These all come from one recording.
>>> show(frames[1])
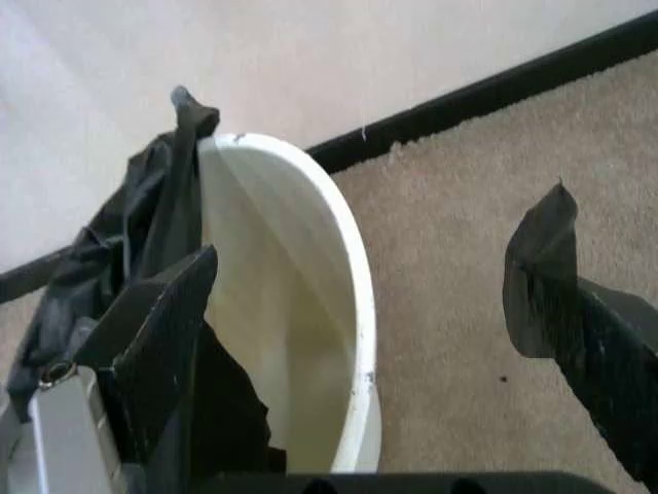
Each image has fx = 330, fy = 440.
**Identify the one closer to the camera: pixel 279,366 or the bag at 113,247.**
The bag at 113,247

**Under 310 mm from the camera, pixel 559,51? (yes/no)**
No

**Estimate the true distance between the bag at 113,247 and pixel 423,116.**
452 mm

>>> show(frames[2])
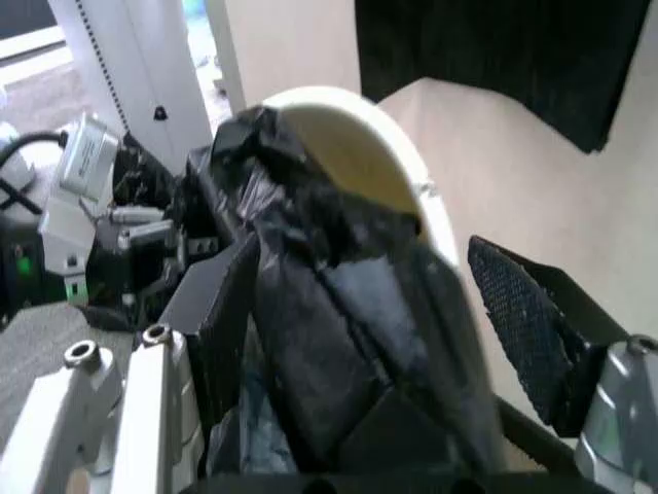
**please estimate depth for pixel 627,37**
223 mm

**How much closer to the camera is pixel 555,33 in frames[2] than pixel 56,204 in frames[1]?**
293 mm

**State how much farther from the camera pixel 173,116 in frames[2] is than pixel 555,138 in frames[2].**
936 mm

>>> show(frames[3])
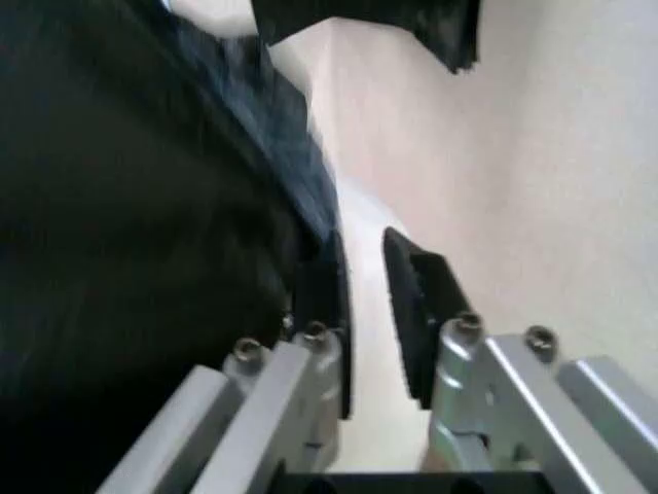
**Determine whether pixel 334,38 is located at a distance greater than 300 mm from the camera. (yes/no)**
Yes

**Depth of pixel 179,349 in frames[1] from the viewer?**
92 mm

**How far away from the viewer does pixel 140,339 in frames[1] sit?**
74 mm

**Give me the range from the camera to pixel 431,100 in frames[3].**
345 mm

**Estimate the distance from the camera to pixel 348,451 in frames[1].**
157 mm

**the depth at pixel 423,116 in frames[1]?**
536 mm

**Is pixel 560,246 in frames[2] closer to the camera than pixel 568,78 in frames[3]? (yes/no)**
No

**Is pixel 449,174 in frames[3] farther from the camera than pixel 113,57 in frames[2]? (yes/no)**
No

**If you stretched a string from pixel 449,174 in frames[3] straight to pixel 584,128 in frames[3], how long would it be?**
125 mm

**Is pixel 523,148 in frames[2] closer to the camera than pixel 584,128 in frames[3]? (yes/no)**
No

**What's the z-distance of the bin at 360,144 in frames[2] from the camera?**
212 mm

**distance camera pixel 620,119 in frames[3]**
242 mm

